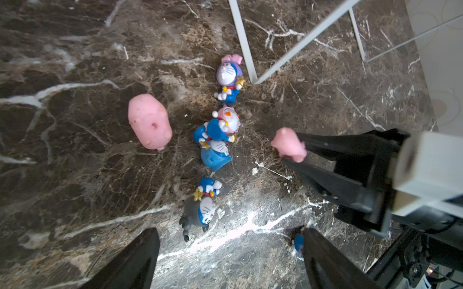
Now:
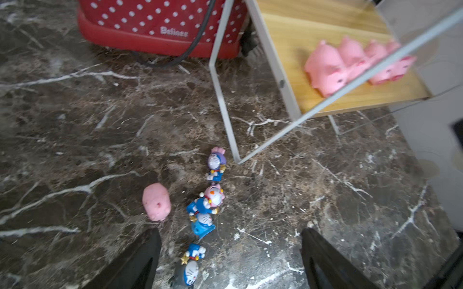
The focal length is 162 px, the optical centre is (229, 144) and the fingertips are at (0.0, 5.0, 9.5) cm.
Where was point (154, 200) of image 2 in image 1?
[147, 118]
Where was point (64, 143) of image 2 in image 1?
out of view
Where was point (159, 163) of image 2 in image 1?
[148, 73]
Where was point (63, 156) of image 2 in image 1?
out of view
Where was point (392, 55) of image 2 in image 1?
out of view
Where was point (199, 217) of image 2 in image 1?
[212, 144]
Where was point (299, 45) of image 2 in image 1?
out of view
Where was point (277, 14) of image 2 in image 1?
out of view
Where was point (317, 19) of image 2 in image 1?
out of view
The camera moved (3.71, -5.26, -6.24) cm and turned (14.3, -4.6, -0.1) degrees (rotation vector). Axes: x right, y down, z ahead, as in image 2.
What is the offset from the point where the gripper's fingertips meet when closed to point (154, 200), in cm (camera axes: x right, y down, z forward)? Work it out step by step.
Same point in image 1: (147, 118)
Lens distortion: small, but non-square pixels can throw off triangulation
Estimated depth ≈ 20.6 cm
Right of the camera ≈ -9.6 cm
Down from the camera ≈ 6.7 cm
Offset = (right, down, depth) − fingertips = (-9.6, 6.7, 20.6) − (0.0, 5.0, 9.5) = (-9.6, 1.7, 11.1) cm
Between the fingers? no
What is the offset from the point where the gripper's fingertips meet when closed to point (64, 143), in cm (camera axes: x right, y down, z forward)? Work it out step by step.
Same point in image 1: out of view, so can't triangulate
Estimated depth ≈ 21.7 cm
Right of the camera = (x − centre x) × depth / focal length = (64 − 229) × 21.7 / 162 = -22.1 cm
Down from the camera = (y − centre y) × depth / focal length = (143 − 144) × 21.7 / 162 = -0.1 cm
Offset = (right, down, depth) − fingertips = (-22.1, -0.1, 21.7) − (0.0, 5.0, 9.5) = (-22.1, -5.1, 12.2) cm
Between the fingers? no
